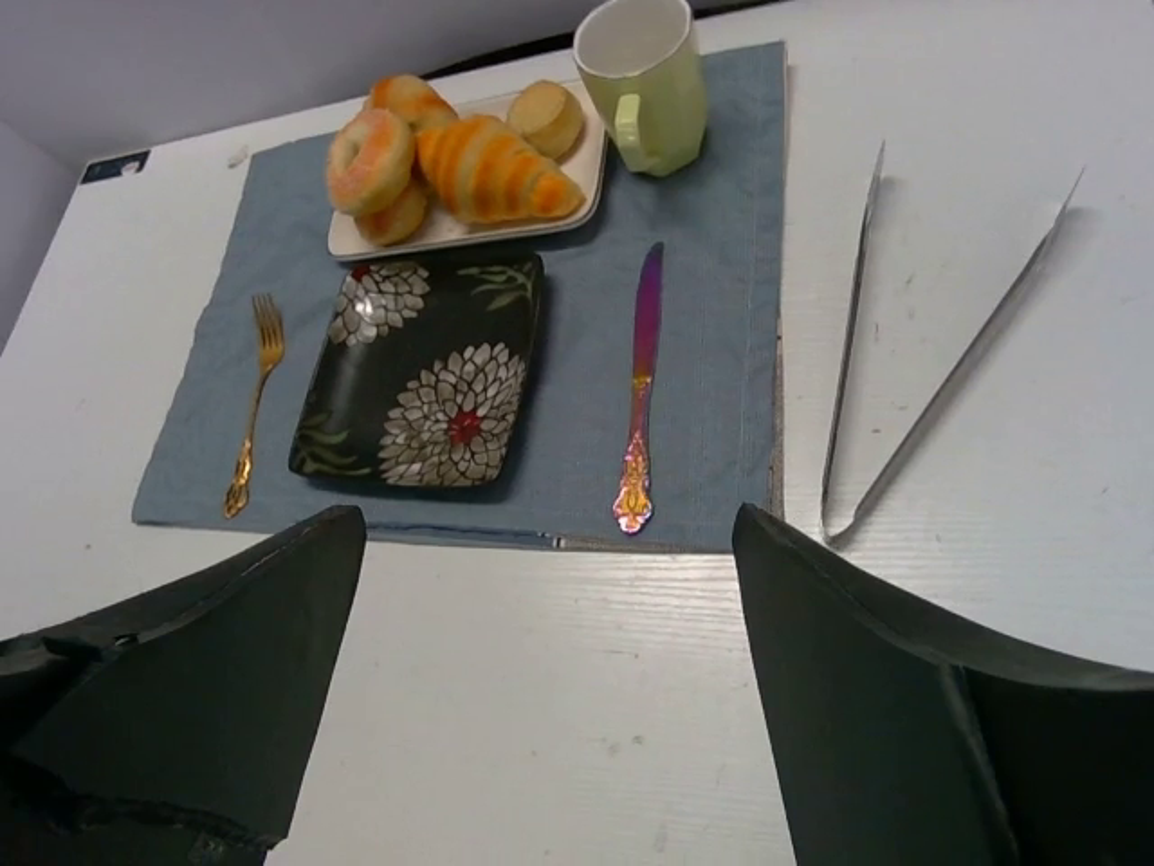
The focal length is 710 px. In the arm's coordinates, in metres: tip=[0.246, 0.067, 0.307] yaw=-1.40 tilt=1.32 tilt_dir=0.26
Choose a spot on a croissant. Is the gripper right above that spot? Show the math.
Croissant: at (491, 179)
Spot straight below the gripper: (743, 672)
Error right in the image ≈ -0.147 m
Error up in the image ≈ 0.355 m
Image right, in the arm's axes = (cos(yaw), sin(yaw)) = (cos(-1.40), sin(-1.40)) = (0.170, -0.985)
Image up, in the arm's axes = (-sin(yaw), cos(yaw)) = (0.985, 0.170)
Move = error right × image right + error up × image up = -0.147 × (0.170, -0.985) + 0.355 × (0.985, 0.170) = (0.325, 0.205) m
New position = tip + move = (0.246, 0.067) + (0.325, 0.205) = (0.571, 0.272) m
Length of the move = √(0.325² + 0.205²) = 0.384 m
Lined up (within 0.02 m)? 0.384 ≥ 0.02, so no
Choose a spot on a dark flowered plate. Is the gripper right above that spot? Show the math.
Dark flowered plate: at (419, 379)
Spot straight below the gripper: (743, 672)
Error right in the image ≈ -0.228 m
Error up in the image ≈ 0.225 m
Image right, in the arm's axes = (cos(yaw), sin(yaw)) = (cos(-1.40), sin(-1.40)) = (0.170, -0.985)
Image up, in the arm's axes = (-sin(yaw), cos(yaw)) = (0.985, 0.170)
Move = error right × image right + error up × image up = -0.228 × (0.170, -0.985) + 0.225 × (0.985, 0.170) = (0.183, 0.263) m
New position = tip + move = (0.246, 0.067) + (0.183, 0.263) = (0.429, 0.330) m
Length of the move = √(0.183² + 0.263²) = 0.320 m
Lined up (within 0.02 m)? 0.320 ≥ 0.02, so no
